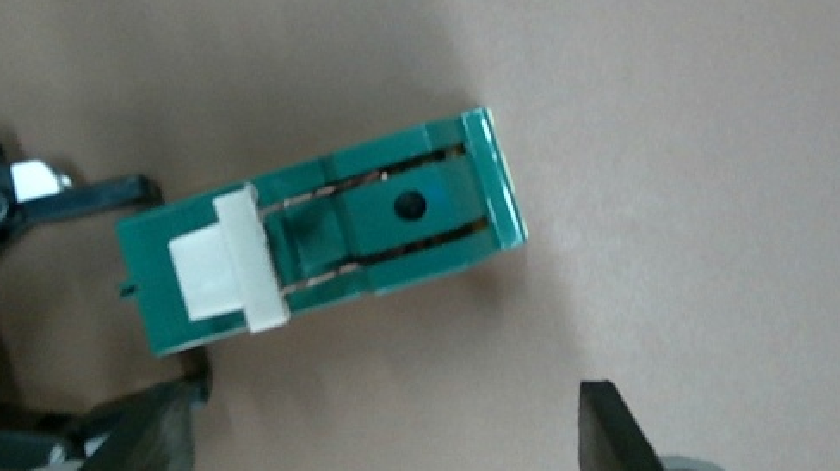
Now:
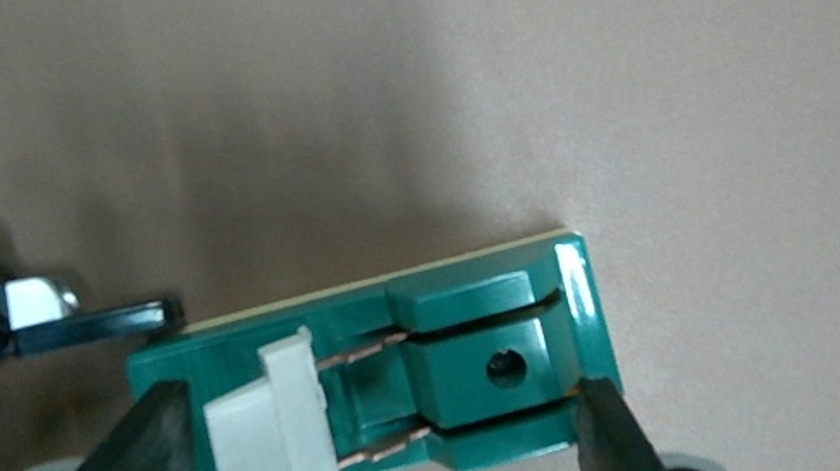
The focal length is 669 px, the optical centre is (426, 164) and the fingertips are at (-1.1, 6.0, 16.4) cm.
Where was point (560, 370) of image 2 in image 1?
[455, 204]
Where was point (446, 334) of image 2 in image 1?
[361, 180]
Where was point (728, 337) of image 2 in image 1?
[631, 199]
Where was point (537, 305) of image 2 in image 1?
[438, 154]
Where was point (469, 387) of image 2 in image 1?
[380, 222]
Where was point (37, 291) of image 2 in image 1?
[37, 172]
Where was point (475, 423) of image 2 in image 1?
[387, 252]
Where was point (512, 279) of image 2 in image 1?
[414, 131]
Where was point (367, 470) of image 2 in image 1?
[311, 302]
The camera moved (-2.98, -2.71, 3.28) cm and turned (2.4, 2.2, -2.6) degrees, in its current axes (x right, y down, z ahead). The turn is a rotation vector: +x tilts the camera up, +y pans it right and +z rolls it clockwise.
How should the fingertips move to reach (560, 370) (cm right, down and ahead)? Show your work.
Same point in image 1: (455, 204)
Lens distortion: small
With the camera's turn undone = (455, 204) rotated by (-2.4, -2.2, 2.6) degrees = (427, 233)
Parallax in y = 233 − 370 = -137 px
Pixels from centre = 233 − 164 = 69 px
Depth = (focal length × move down − pixels from centre × move ahead) / parallax = (669 × (-2.71) − 69 × 3.28) / (-137) = (-1812.99 − 226.32) / (-137) = -2039.31 / (-137) = 14.9 cm
Right of the camera = (x − centre x) × depth / focal length = (560 − 426) × 14.9 / 669 = 3.0 cm
Down from the camera = (y − centre y) × depth / focal length = (370 − 164) × 14.9 / 669 = 4.6 cm
Offset = (right, down, depth) − fingertips = (3.0, 4.6, 14.9) − (-1.1, 6.0, 16.4) = (4.1, -1.4, -1.5) cm
Would the fingertips close on that exact spot? maybe
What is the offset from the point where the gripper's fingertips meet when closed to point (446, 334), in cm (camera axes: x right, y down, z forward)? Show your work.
Same point in image 1: (361, 180)
Lens distortion: small
With the camera's turn undone = (361, 180) rotated by (-2.4, -2.2, 2.6) degrees = (334, 205)
Parallax in y = 205 − 334 = -129 px
Pixels from centre = 205 − 164 = 41 px
Depth = (focal length × move down − pixels from centre × move ahead) / parallax = (669 × (-2.71) − 41 × 3.28) / (-129) = (-1812.99 − 134.48) / (-129) = -1947.47 / (-129) = 15.1 cm
Right of the camera = (x − centre x) × depth / focal length = (446 − 426) × 15.1 / 669 = 0.5 cm
Down from the camera = (y − centre y) × depth / focal length = (334 − 164) × 15.1 / 669 = 3.8 cm
Offset = (right, down, depth) − fingertips = (0.5, 3.8, 15.1) − (-1.1, 6.0, 16.4) = (1.6, -2.2, -1.3) cm
Would the fingertips close on that exact spot? no
